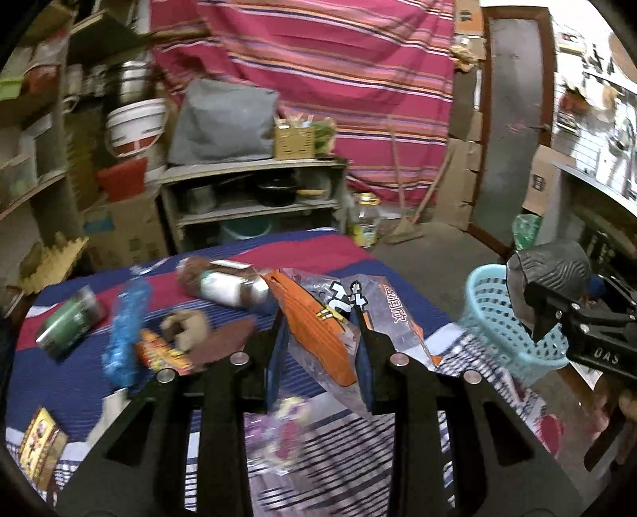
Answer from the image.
Question: Which object has the greater depth, the spot at [387, 409] or the spot at [430, 263]?
Answer: the spot at [430, 263]

Question: For this image, determine the depth of the spot at [404, 62].
Answer: 111.9 cm

Question: In terms of distance to the camera, which is greater: the spot at [227, 161] or the spot at [435, 266]?
Answer: the spot at [435, 266]

Question: Find the distance between the spot at [231, 215] and the spot at [404, 62].
Answer: 137.2 cm

